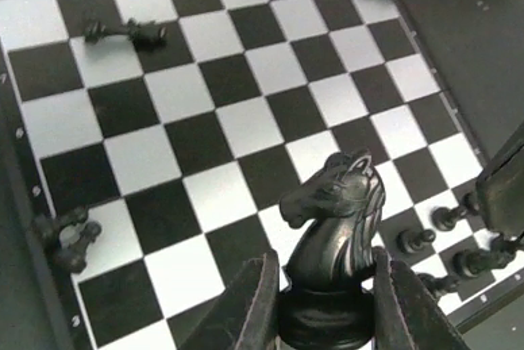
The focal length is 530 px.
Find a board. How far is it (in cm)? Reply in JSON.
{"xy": [288, 66], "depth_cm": 33.6}
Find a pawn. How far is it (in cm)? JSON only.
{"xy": [69, 257], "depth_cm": 23.7}
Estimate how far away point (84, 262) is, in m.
0.239
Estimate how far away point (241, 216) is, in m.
0.285
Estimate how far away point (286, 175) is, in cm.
30.5
